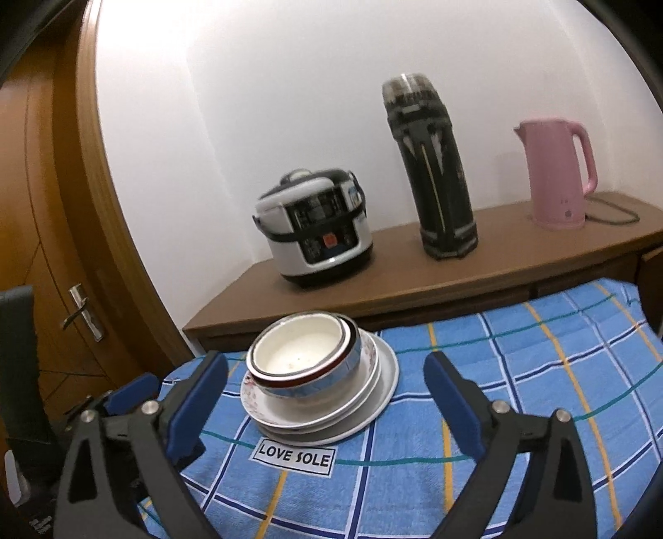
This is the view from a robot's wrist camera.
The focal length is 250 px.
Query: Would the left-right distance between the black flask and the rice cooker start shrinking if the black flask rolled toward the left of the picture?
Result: yes
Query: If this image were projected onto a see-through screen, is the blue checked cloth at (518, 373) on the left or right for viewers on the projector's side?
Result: right
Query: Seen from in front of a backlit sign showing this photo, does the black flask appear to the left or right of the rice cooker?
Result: right
